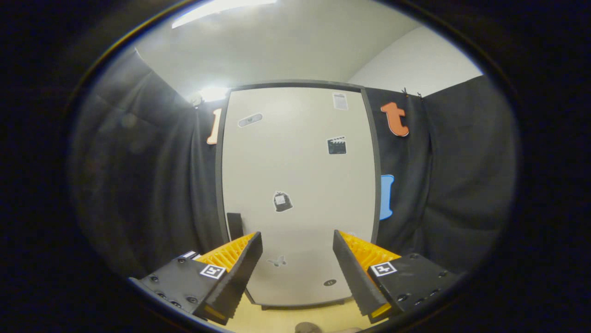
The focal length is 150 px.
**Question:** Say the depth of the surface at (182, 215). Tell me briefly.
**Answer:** About 680mm from the camera.

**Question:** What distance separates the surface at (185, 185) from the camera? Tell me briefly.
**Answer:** Somewhere near 740mm.

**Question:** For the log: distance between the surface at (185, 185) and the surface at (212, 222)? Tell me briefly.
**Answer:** I get 308mm.

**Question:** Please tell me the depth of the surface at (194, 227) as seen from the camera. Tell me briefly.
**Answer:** I'd say 720mm.

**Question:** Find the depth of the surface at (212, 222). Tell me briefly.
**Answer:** The depth is 761mm.

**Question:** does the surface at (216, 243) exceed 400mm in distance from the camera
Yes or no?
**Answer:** yes

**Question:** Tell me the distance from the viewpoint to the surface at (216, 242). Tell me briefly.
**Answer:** 745mm, roughly.

